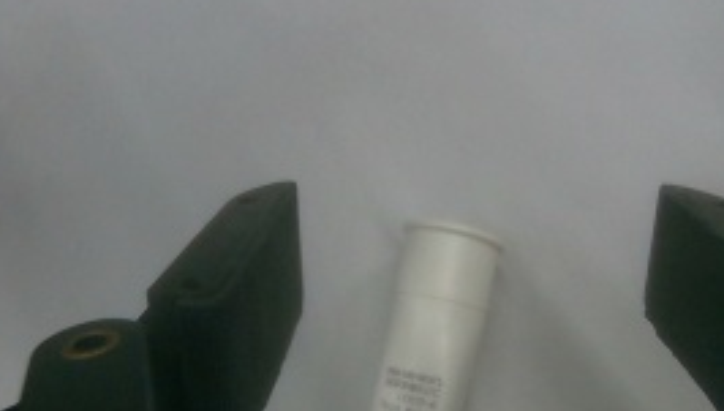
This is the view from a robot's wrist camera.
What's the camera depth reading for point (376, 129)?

The depth is 18.4 cm.

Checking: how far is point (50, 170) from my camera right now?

Roughly 21.1 cm from the viewpoint.

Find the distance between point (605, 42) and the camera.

Point (605, 42) sits about 17.4 cm away.

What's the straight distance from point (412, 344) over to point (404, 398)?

My estimate is 1.2 cm.

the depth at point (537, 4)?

18.5 cm, roughly.

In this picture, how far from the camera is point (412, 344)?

Point (412, 344) sits about 13.8 cm away.

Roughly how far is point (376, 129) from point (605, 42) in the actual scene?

approx 7.6 cm

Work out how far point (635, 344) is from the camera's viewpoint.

Roughly 14.4 cm.

